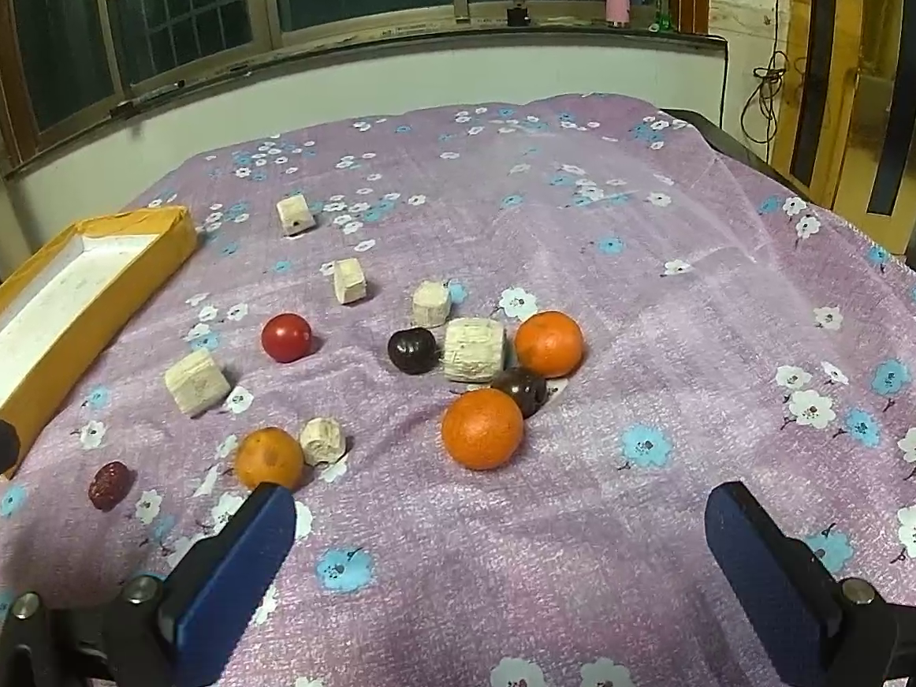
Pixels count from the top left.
Operator: Would a person carrying the floral purple cloth near (467, 660) over to the red tomato near (288, 337) have to move it toward the right or the left side of the photo?
Robot: Left
Operator: hey, quick one: if someone slid the floral purple cloth near (467, 660) over to the red tomato near (288, 337), would it be getting closer to the camera or farther from it?
Robot: Farther
Operator: The dark small fruit near (524, 386) is the destination. Which way should the red tomato near (288, 337) be pushed: left or right?
Robot: Right
Operator: Does the orange near (480, 422) have a width larger than 2cm? Return a boolean.
Robot: True
Operator: With the floral purple cloth near (467, 660) as the destination, does the dark small fruit near (524, 386) travel closer to the camera or farther from the camera?
Robot: Closer
Operator: Which side of the image would the orange near (480, 422) move toward on its way to the red tomato near (288, 337), the left or the right?
Robot: Left
Operator: vertically in the picture, does the floral purple cloth near (467, 660) go down or up to reach the red tomato near (288, 337)?
Robot: Up
